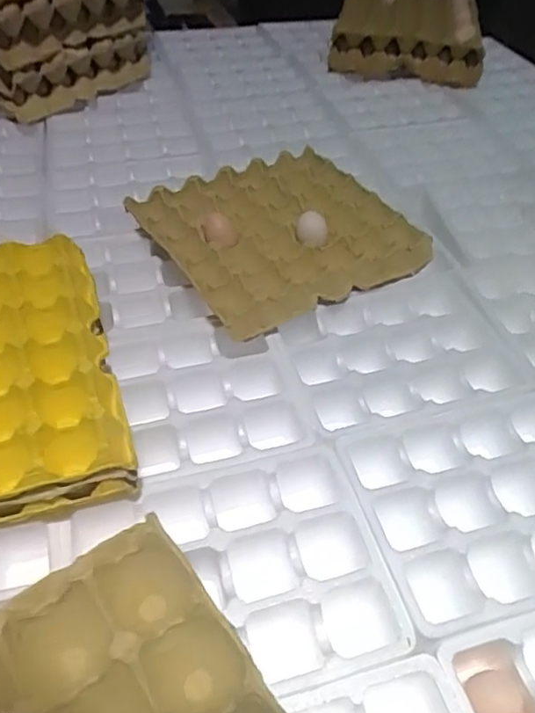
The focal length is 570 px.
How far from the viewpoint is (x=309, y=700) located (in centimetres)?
38.8

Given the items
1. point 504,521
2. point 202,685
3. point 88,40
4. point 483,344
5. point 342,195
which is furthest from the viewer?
point 88,40

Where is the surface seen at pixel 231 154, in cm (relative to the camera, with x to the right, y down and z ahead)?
(-6.1, -34.1, 95.8)

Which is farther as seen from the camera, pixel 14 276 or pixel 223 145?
pixel 223 145

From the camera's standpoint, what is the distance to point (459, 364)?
0.614 meters

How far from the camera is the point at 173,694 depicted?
307 millimetres

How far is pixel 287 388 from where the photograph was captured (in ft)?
1.886

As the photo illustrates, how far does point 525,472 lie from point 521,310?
24.4cm

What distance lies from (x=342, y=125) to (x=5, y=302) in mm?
696

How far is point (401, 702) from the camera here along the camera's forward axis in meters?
0.388

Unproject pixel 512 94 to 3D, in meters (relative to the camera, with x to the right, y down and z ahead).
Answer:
(0.502, -0.536, 1.167)

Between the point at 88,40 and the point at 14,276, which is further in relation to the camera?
the point at 88,40

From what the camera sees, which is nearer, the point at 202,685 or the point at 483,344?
the point at 202,685

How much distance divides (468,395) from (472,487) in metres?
0.112

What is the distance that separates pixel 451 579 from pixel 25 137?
93.6cm

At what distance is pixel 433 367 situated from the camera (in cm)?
61.1

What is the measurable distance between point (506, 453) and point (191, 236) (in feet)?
1.381

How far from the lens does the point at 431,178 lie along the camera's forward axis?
0.900 m

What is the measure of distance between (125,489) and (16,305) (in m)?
0.216

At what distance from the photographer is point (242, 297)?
613mm

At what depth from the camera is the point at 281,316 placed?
2.055 feet

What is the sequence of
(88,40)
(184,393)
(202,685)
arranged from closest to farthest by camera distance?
(202,685), (184,393), (88,40)

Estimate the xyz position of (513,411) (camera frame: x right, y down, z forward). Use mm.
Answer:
(243, 55, 568)
